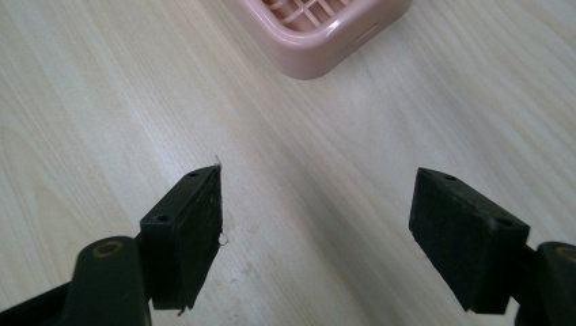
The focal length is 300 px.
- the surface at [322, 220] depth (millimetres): 153
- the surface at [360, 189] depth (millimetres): 152
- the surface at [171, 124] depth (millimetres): 163
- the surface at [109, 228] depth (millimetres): 163
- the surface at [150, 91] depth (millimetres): 165
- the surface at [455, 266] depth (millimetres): 75
